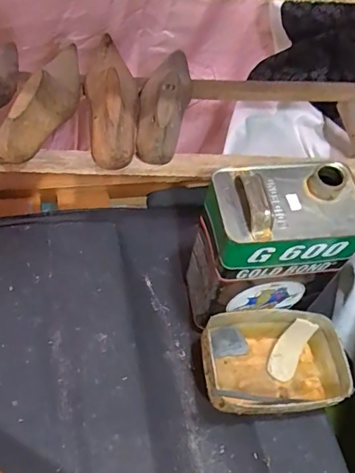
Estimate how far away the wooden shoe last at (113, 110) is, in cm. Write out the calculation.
Opposite edges: (104, 34), (120, 169)
Actual size: about 18.9 cm
Size in the image = sqrt((120 - 104)^2 + (169 - 34)^2) = 136 px
Focal length: about 460 px
Depth = focal length * actual size / size in the image = 460 * 18.9 / 136 = 63.9 cm
